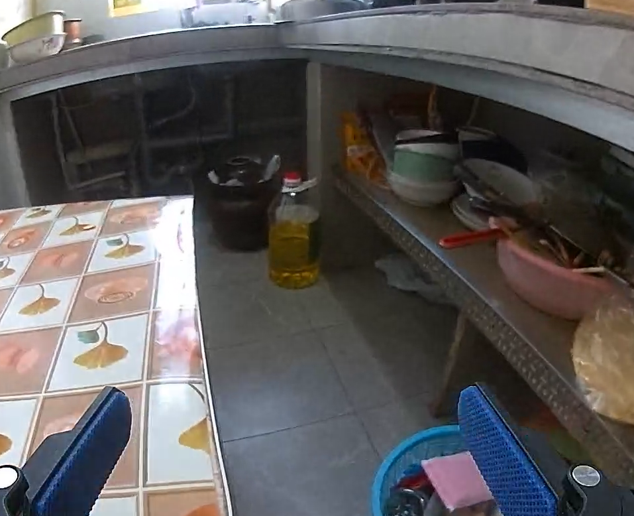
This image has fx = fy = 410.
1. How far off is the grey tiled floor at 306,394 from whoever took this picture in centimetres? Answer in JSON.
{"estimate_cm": 89.6}
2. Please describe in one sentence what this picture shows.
The picture shows a kitchen area with a patterned table surface on the left, a bottle of yellow liquid on a grey tiled floor, a shelf of bowls and a pink basin beneath a counter on the right, and two blue gripper fingers in the foreground.
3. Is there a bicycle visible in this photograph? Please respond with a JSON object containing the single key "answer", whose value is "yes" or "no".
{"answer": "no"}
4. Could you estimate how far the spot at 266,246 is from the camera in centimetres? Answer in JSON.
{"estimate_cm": 145.8}
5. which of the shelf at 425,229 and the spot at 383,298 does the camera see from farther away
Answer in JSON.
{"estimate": "spot at 383,298"}
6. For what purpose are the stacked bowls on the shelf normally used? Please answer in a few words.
Holding or serving food
